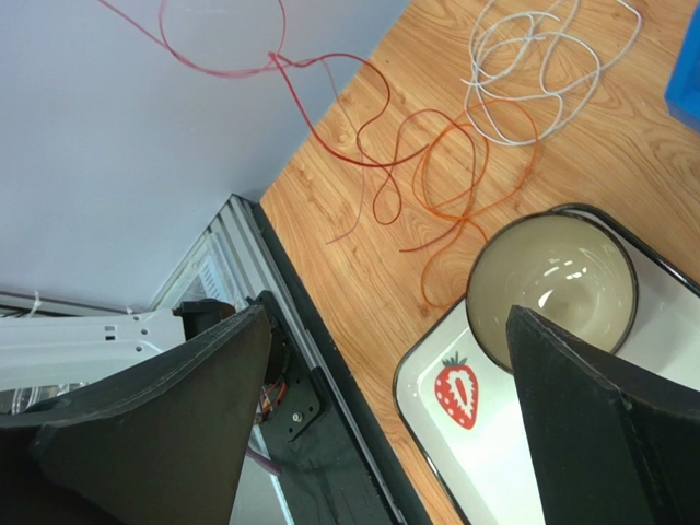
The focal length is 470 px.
Does the bowl at x=551, y=267 lie within pixel columns width / 2 to width?
[1] no
[2] yes
[2] yes
Which of the image's two halves, right or left, should you print if you want the bowl at x=551, y=267 in the print?
[1] right
[2] left
[1] right
